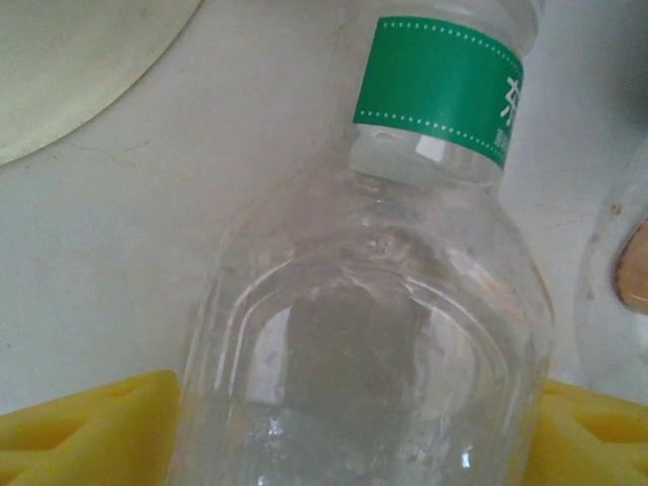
Query: Find the distance between the surface at (113, 393) and the camera.
Result: 7.9 cm from the camera.
Query: The surface at (174, 334) is how far from the camera?
Result: I'd estimate 11.2 cm.
Query: How far into the scene is the surface at (228, 275), counting from the camera?
Result: It's about 11.0 cm away.
Query: Give the 3D distance separating the surface at (523, 245) and the surface at (113, 393).
Result: Close to 10.5 cm.
Query: The surface at (523, 245) is less than 20 cm from camera, true? Yes or no?
Result: Yes.
Query: does the camera sit more than 5.8 cm from the surface at (523, 338)
Yes or no?
Result: Yes.
